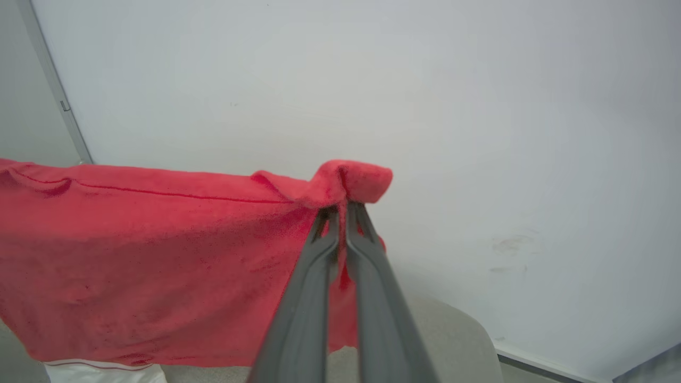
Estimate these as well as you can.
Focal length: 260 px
Checking the pale wall located at 478,107 against the spot at pixel 480,275, the one with less depth is the pale wall located at 478,107.
As for the spot at pixel 500,300 and the spot at pixel 165,199, the farther away is the spot at pixel 500,300.
From where the picture was taken, the spot at pixel 386,228 is about 27in away.
Measured from the camera, the spot at pixel 134,111 is 29in away.
The distance from the camera to the spot at pixel 447,38 is 18in.
